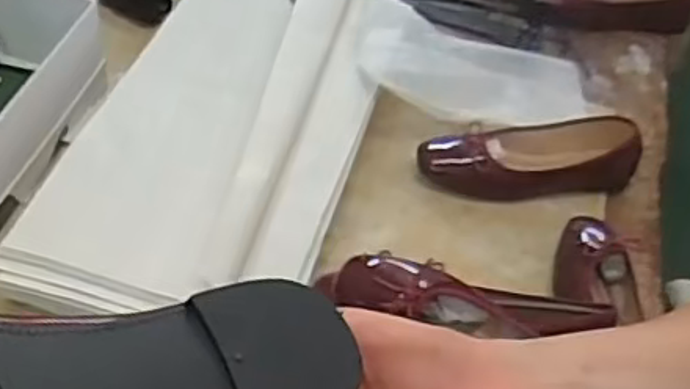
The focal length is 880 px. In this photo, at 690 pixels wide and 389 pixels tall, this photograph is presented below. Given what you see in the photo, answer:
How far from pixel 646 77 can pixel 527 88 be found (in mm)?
207

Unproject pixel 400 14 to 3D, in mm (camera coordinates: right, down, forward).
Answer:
(69, -227, 1135)

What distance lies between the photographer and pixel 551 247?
974 millimetres

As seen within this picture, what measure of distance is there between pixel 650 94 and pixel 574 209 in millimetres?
309

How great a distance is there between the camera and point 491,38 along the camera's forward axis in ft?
4.02

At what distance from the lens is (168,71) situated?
962mm

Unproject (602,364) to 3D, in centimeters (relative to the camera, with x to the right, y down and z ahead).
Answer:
(10.7, 7.1, 37.3)

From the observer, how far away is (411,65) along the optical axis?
3.449 ft

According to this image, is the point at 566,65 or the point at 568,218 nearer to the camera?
the point at 568,218

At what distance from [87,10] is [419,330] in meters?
0.73

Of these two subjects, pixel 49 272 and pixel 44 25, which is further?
pixel 44 25

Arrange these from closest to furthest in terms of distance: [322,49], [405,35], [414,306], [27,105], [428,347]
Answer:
[428,347] → [414,306] → [27,105] → [322,49] → [405,35]

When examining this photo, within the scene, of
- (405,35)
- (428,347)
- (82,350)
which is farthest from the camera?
(405,35)

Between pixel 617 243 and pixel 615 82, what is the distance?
0.37 metres

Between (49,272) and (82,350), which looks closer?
(82,350)

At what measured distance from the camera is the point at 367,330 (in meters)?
0.34

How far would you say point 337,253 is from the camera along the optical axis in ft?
3.04

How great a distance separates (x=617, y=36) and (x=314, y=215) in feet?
1.98

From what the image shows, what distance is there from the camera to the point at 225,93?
0.98 meters

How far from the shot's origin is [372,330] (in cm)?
34.4

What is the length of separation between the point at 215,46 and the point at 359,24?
177 mm

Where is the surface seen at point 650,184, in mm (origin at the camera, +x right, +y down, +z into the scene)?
(362, -11, 1082)

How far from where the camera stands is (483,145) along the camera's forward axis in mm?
1003
